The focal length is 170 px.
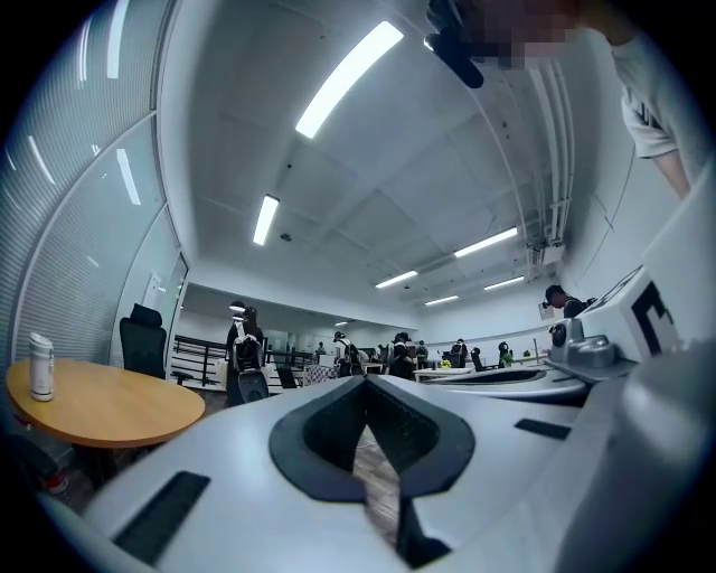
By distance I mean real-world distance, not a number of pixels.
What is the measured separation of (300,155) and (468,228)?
11.746ft

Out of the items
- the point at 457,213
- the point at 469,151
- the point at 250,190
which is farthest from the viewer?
the point at 457,213

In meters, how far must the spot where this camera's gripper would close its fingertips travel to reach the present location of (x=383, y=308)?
5.97

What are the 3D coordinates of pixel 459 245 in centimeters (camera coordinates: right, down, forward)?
(247.7, -107.3, 378.1)

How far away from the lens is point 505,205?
2.53 metres

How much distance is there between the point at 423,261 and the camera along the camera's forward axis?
14.777 ft

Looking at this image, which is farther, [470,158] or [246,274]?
[246,274]

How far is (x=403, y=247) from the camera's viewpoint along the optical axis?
4.07 metres

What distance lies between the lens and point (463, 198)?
8.619ft

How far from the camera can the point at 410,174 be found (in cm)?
237.6

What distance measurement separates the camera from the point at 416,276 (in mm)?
5093

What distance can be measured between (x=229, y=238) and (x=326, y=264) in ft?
8.71

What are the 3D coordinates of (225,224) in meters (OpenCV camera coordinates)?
(-2.989, -1.434, 3.039)

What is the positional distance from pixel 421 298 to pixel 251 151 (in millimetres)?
6439

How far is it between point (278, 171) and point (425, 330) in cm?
662.2

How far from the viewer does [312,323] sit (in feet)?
22.81

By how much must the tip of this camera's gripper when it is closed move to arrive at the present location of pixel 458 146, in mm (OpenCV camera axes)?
(1442, -2160, 1721)

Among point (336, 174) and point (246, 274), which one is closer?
point (336, 174)

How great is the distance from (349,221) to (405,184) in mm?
1347

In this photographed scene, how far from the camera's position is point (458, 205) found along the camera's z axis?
2775 mm

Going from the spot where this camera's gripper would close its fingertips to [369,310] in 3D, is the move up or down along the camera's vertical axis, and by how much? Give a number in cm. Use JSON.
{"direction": "down", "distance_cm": 68.1}

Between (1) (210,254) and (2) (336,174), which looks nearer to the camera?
(2) (336,174)

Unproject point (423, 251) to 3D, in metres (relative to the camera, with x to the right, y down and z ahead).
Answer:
(1.633, -0.960, 4.117)

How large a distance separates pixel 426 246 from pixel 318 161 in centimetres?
303.2

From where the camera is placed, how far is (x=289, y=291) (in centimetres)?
404.1

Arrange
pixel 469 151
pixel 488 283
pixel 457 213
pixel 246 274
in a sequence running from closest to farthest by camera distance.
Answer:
pixel 469 151, pixel 457 213, pixel 246 274, pixel 488 283

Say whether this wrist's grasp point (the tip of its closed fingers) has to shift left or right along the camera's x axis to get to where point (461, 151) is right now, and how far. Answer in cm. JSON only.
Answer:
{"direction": "right", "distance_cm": 152.7}
